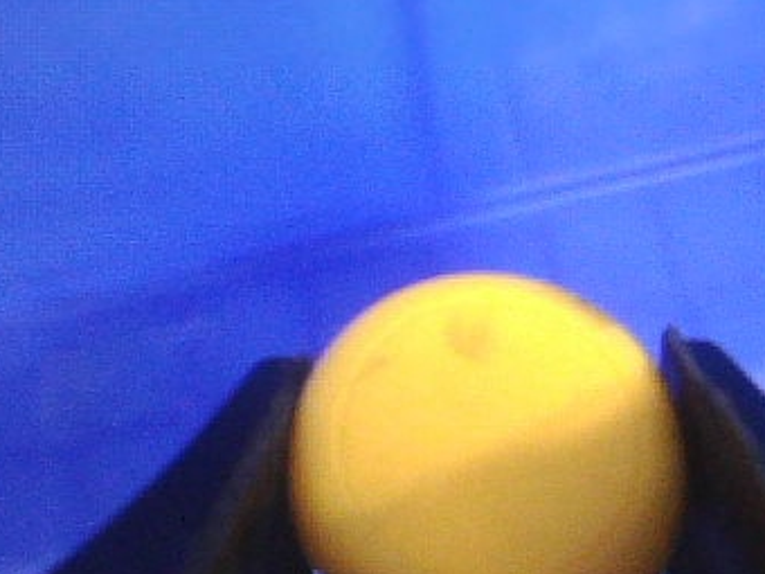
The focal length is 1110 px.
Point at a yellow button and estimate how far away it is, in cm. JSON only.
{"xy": [489, 453], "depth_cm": 10.1}
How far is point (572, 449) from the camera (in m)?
0.101
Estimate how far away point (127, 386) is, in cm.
19.7
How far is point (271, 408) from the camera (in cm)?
9.9
